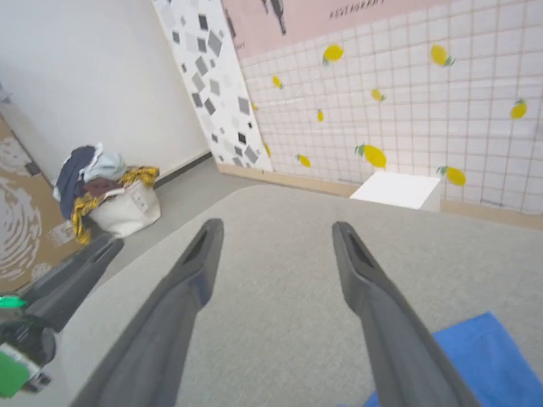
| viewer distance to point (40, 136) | 1.52 m |
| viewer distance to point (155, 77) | 1.86 m |
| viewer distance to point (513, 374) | 0.22 m |
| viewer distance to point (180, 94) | 2.01 m |
